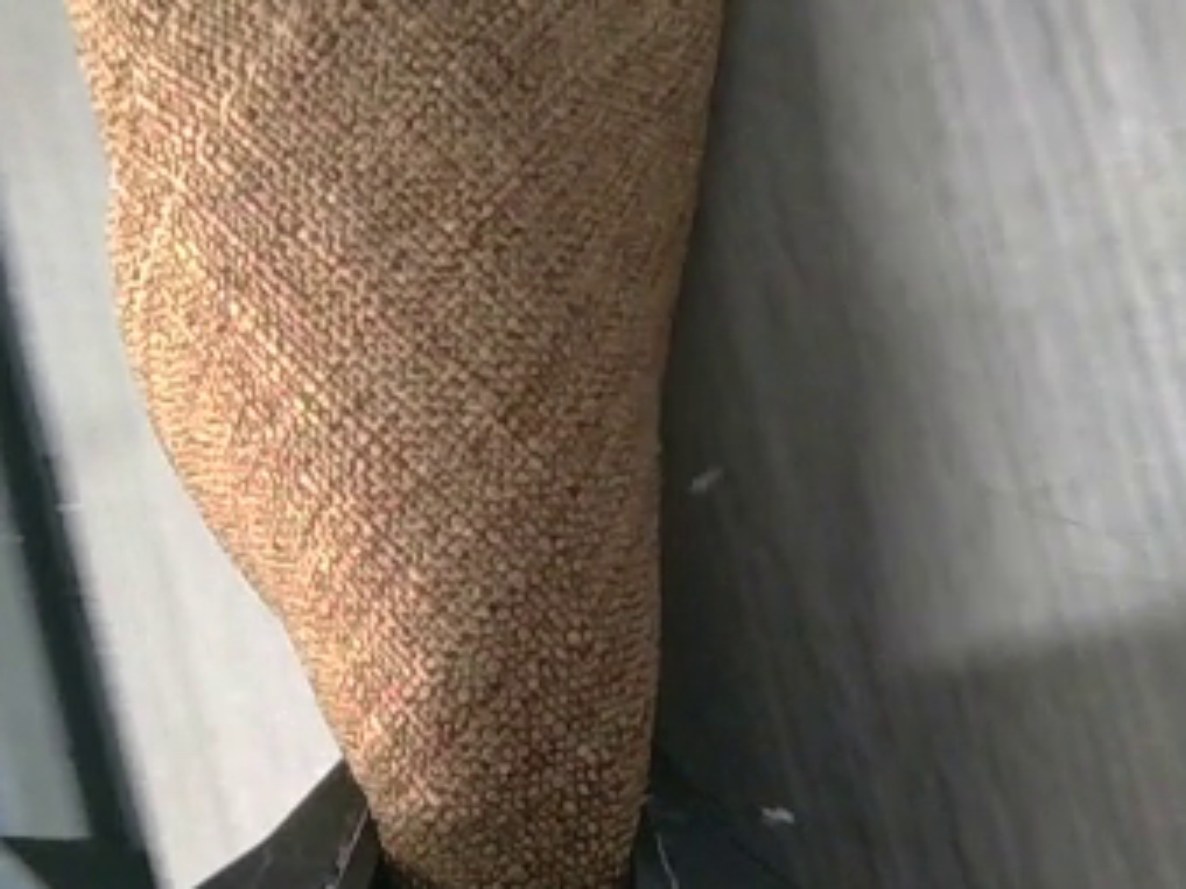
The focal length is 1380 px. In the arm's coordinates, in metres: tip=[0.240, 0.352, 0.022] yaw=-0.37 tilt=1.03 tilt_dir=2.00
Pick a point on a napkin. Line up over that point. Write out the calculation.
Napkin: at (435, 229)
Going straight down, the gripper lands at: (590, 755)
Offset right in the picture: about 0.023 m (measured parallel to the ground, though from here the point appears left of the landing spot)
Offset up in the picture: about 0.056 m
Picture right, in the arm's axes = (cos(yaw), sin(yaw)) = (cos(-0.37), sin(-0.37)) = (0.932, -0.362)
Picture up, in the arm's axes = (-sin(yaw), cos(yaw)) = (0.362, 0.932)
Move = offset right * picture right + offset up * picture up = 0.023 * (0.932, -0.362) + 0.056 * (0.362, 0.932) = (0.042, 0.044) m
Goal = tip + move = (0.240, 0.352) + (0.042, 0.044) = (0.282, 0.396) m
Length of the move = sqrt(0.042^2 + 0.044^2) = 0.061 m
Lined up to begin with (within 0.02 m)? 0.061 >= 0.02, so no
